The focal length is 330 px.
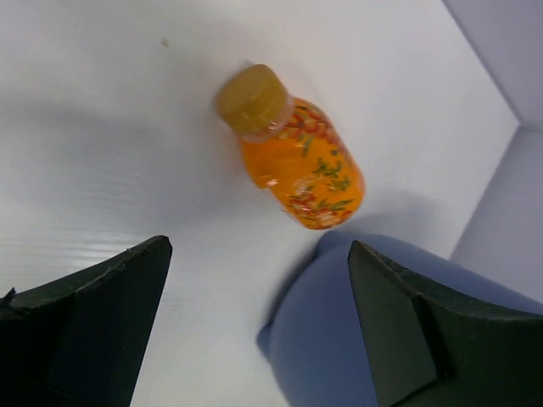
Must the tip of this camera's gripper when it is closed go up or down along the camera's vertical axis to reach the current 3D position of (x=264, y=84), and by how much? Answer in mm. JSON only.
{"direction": "up", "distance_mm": 82}

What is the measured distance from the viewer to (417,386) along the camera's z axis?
7.9 centimetres

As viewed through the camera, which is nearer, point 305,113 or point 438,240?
point 305,113

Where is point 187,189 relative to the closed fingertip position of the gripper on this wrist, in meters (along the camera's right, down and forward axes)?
(-0.049, -0.028, 0.067)

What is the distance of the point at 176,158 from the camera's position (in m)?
0.203

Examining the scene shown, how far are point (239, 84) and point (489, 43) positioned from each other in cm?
31.2

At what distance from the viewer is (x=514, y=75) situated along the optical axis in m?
0.393

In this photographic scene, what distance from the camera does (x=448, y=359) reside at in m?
0.065

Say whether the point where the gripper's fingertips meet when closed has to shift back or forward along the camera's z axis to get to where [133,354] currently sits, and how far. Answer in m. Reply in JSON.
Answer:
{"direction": "back", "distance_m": 0.036}

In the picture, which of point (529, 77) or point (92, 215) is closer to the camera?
point (92, 215)

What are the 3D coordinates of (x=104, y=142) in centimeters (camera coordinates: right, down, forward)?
(-8.8, -3.4, 17.4)

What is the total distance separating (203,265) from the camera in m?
0.252

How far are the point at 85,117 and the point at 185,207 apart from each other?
8.1 centimetres

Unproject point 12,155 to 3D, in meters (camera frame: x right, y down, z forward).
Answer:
(-0.120, -0.024, 0.152)

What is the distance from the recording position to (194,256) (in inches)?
9.56

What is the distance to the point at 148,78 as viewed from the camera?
0.573 ft

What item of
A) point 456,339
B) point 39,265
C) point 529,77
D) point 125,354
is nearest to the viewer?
point 456,339

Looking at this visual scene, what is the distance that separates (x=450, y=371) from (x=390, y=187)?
0.340 meters

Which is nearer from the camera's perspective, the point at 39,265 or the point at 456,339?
the point at 456,339

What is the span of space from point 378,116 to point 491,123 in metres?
0.284

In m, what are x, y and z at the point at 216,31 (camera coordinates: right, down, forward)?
(-0.031, -0.099, 0.188)

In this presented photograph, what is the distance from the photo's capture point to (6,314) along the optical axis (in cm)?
6.1

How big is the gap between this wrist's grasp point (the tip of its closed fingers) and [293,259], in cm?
17.7

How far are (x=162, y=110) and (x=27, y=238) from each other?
97mm

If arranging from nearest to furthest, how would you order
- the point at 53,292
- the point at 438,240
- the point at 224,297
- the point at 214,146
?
1. the point at 53,292
2. the point at 214,146
3. the point at 224,297
4. the point at 438,240

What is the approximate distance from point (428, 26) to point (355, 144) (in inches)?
5.05

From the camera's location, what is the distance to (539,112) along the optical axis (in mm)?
474
